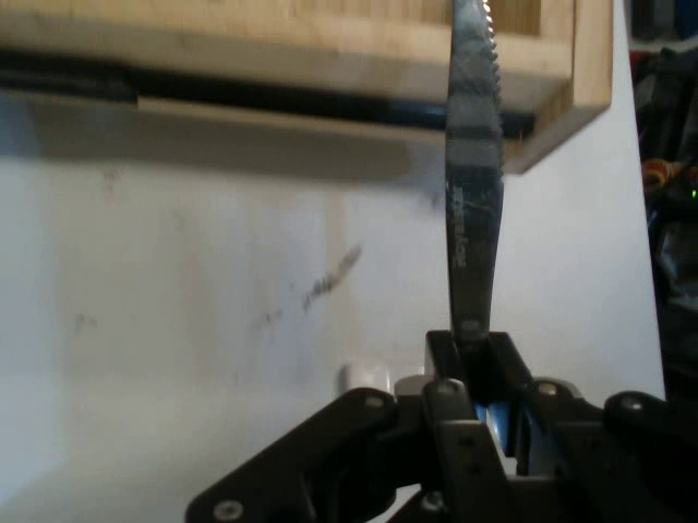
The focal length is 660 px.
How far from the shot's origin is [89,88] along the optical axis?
0.300 m

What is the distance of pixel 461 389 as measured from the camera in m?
0.141

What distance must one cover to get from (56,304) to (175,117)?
0.117 m

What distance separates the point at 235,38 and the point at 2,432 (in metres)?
0.221

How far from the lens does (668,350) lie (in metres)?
0.722

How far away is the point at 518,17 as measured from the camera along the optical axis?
0.304 m

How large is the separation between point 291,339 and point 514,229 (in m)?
0.139

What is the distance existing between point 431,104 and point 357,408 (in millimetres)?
205

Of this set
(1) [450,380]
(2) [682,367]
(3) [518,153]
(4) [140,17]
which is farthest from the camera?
(2) [682,367]

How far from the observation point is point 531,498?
10.6 centimetres

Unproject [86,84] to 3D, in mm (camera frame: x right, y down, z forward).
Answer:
(-118, -79, 298)

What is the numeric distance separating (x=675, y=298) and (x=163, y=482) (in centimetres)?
57.7

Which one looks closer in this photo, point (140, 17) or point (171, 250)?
point (140, 17)

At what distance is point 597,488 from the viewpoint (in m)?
0.098

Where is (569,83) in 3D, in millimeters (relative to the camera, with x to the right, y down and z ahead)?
(91, -74, 276)

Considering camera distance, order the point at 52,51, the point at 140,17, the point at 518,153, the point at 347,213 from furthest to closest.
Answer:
the point at 347,213, the point at 518,153, the point at 52,51, the point at 140,17

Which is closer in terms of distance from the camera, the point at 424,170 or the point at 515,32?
the point at 515,32

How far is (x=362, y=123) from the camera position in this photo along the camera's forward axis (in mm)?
323

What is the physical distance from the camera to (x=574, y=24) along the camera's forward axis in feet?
0.912

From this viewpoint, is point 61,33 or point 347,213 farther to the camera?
point 347,213

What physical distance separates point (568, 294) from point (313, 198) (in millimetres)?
151

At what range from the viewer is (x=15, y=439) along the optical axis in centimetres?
32.5

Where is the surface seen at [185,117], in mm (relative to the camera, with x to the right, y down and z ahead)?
(-90, -79, 364)
